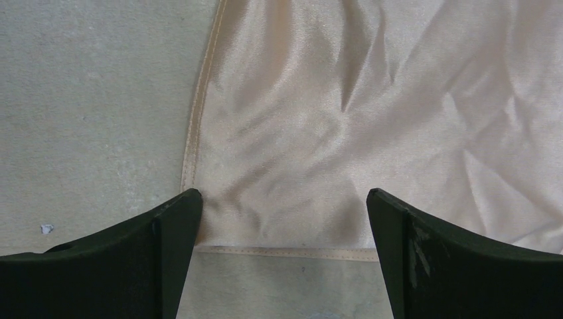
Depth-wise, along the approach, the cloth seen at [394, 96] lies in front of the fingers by 0.053 metres.
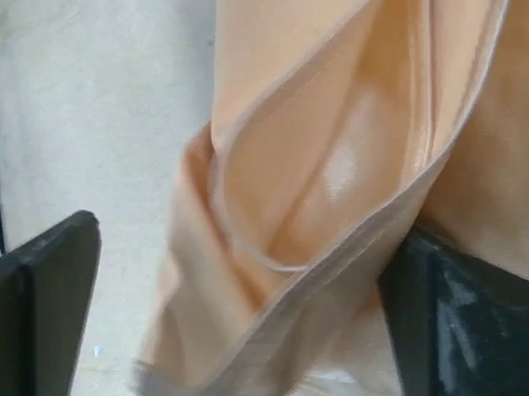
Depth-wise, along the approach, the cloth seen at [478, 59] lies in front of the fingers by 0.021 metres.
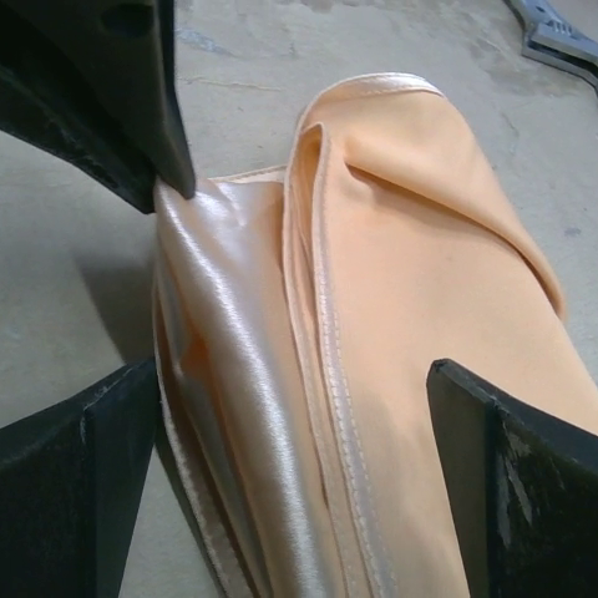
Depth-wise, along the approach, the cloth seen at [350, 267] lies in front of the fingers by 0.035 metres.
